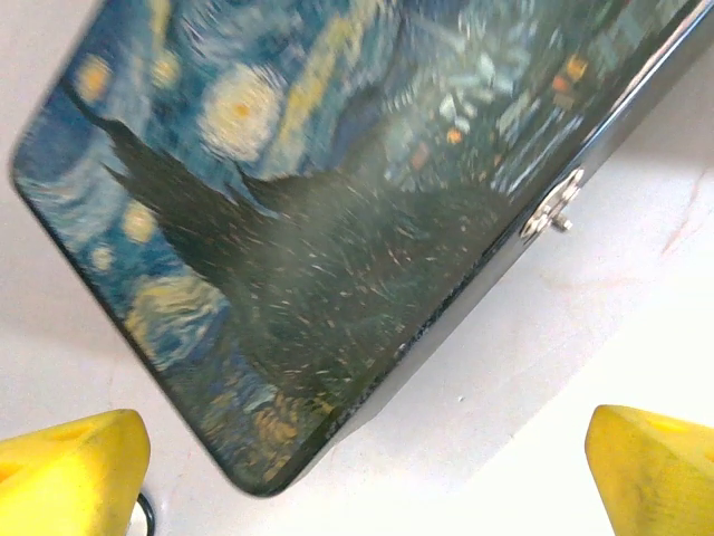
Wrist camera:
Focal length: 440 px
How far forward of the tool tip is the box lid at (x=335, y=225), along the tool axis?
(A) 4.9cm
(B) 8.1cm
(A)
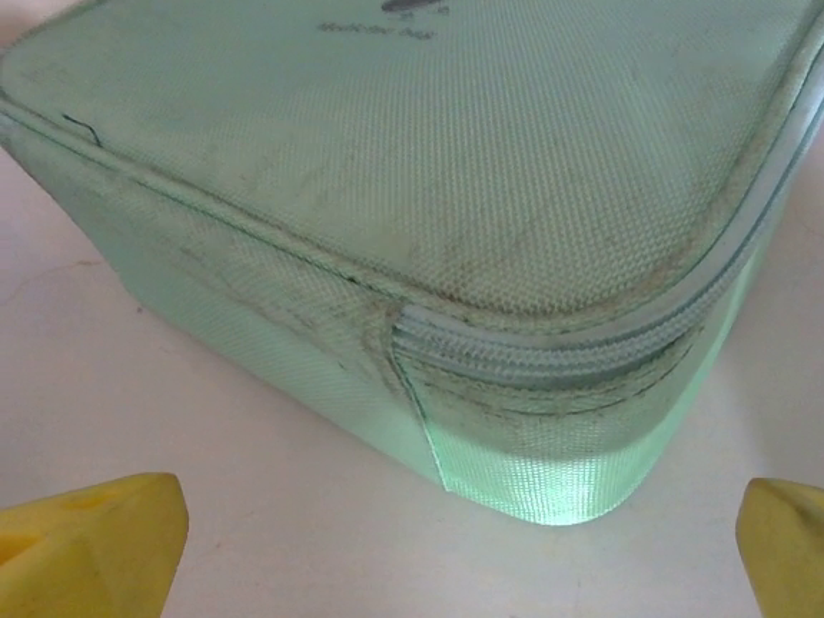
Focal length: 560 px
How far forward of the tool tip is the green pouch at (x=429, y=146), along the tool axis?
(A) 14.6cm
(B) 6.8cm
(B)
